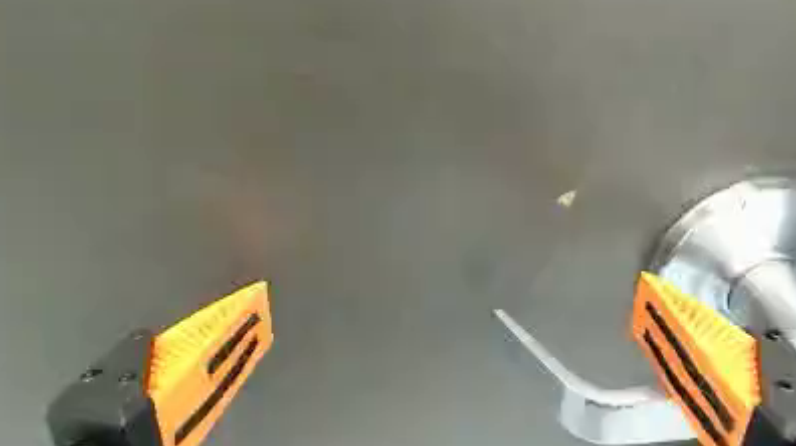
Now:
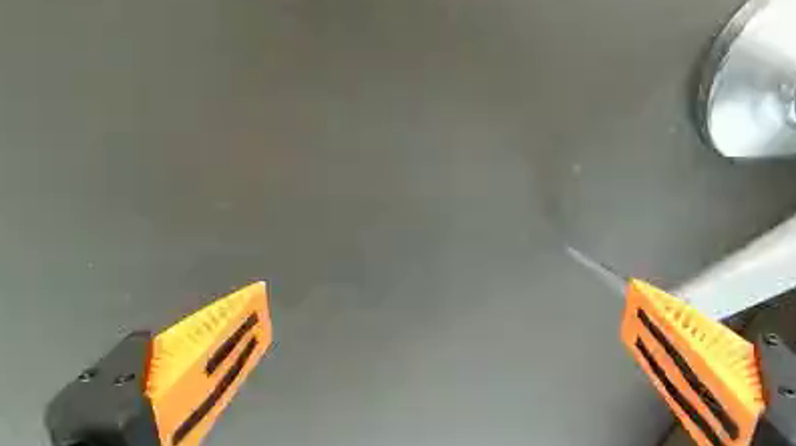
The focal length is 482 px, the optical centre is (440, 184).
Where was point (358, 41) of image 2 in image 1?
[363, 250]
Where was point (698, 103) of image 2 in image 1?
hidden
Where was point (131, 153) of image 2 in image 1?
hidden
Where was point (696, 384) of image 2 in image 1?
on the gripper
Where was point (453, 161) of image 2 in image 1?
[440, 334]
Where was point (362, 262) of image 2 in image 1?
[357, 414]
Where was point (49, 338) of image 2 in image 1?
out of view
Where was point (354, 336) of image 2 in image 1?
out of view
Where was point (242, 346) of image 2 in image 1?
on the gripper
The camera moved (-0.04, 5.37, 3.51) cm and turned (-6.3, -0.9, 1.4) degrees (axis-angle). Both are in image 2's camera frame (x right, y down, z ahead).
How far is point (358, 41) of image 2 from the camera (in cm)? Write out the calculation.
In image 1: (363, 250)
Lens distortion: small
Corrected for the turn = (363, 250) rotated by (6.3, 0.9, -1.4) degrees = (372, 198)
Shift in y = 198 - 41 = 157 px
Pixels from centre = 198 - 184 = 14 px
Depth = (focal length * move down - pixels from centre * move ahead) / shift = (482 * 5.37 - 14 * 3.51) / 157 = (2588.34 - 49.14) / 157 = 2539.2 / 157 = 16.2 cm
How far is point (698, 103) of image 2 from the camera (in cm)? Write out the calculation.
In image 1: hidden, so can't triangulate
Depth by eye ~ 19.3 cm
